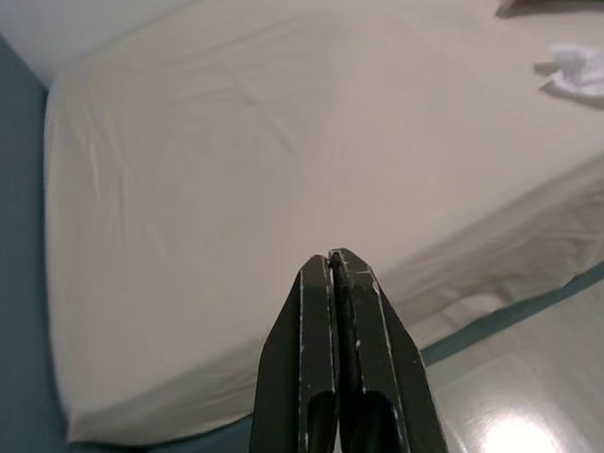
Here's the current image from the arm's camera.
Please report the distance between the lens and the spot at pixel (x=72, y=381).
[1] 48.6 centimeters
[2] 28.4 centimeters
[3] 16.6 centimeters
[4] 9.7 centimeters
1
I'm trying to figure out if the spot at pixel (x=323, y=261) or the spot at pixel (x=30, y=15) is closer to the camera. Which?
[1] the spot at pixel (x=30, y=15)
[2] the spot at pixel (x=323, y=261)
2
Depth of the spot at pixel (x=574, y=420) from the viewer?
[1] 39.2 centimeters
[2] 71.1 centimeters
2
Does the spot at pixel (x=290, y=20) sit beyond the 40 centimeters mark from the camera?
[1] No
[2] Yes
2
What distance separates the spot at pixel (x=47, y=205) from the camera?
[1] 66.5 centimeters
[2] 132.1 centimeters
1
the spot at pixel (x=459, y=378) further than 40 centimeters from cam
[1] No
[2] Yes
2
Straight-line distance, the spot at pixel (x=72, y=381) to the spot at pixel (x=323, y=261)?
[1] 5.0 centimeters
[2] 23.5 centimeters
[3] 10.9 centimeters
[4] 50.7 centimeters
4
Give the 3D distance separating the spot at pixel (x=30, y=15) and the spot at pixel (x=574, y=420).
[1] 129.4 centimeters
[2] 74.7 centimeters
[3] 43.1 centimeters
1
